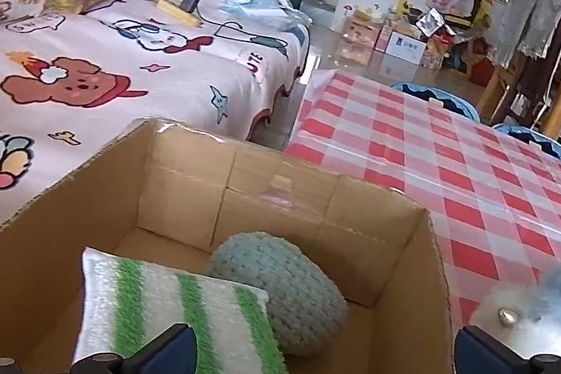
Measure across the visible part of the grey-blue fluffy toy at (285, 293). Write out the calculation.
True size ≈ 8.7 cm
Edges: (229, 238), (331, 339)
Apparent size = sqrt((331 - 229)^2 + (339 - 238)^2) = 144 px
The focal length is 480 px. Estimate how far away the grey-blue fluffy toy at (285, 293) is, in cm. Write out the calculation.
Distance = focal length * true size / apparent size = 480 * 8.7 / 144 = 29.0 cm
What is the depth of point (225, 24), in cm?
140.3
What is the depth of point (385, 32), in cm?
384.2
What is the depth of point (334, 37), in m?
3.996
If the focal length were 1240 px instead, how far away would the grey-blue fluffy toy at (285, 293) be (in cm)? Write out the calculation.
Distance = focal length * true size / apparent size = 1240 * 8.7 / 144 = 74.9 cm
